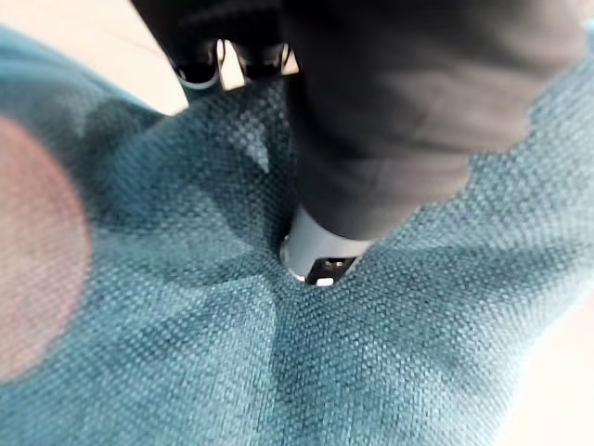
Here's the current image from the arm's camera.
So is the spot at pixel x=70, y=378 further from the camera than 5 cm, would you say? Yes or no? -> Yes
How far is it from the spot at pixel x=295, y=122 over to the spot at pixel x=342, y=250? -> 4.0 cm
From where this photo was taken, how far away is the spot at pixel x=295, y=122? -> 6.4 cm
